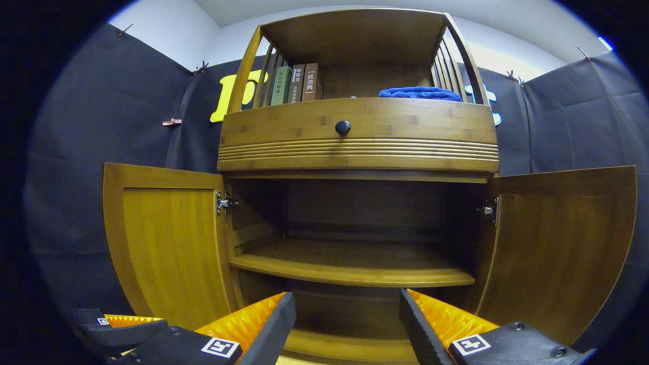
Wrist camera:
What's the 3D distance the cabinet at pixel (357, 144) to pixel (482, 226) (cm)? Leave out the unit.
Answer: 10.0
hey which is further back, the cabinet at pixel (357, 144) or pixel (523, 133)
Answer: pixel (523, 133)
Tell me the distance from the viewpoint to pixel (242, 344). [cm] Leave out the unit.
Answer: 6.2
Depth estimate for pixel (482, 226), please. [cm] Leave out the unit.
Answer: 10.9
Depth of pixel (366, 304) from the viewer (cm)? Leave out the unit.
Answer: 23.7
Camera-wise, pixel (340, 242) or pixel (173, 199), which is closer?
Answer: pixel (173, 199)
